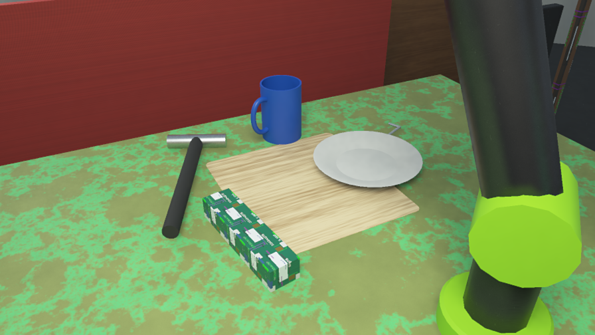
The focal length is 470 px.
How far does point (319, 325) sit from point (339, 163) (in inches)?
13.97

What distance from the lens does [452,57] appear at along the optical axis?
7.673 ft

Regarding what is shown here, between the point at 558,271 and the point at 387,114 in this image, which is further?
the point at 387,114

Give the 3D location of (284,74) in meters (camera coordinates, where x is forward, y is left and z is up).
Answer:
(1.320, 0.036, 0.260)

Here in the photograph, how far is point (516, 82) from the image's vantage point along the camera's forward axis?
14.86 inches

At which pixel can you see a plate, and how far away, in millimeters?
(368, 159), 867 millimeters

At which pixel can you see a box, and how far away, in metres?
(252, 240), 0.632 metres

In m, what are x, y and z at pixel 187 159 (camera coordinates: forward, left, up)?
(0.827, 0.192, 0.013)

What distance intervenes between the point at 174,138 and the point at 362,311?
50.0 cm

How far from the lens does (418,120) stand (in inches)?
39.67

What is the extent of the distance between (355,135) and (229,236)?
36.3 cm

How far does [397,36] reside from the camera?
212.9 cm

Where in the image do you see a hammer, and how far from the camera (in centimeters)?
(186, 175), 78.7 centimeters

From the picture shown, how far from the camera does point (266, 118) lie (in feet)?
2.962

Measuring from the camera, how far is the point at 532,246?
42.4 cm

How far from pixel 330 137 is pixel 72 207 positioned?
0.463 meters

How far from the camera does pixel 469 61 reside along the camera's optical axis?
38.9cm

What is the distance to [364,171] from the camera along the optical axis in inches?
32.79

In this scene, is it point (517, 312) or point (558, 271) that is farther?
point (517, 312)

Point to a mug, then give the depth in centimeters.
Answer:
(279, 110), 88.1 centimeters

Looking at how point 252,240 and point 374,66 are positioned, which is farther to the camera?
point 374,66
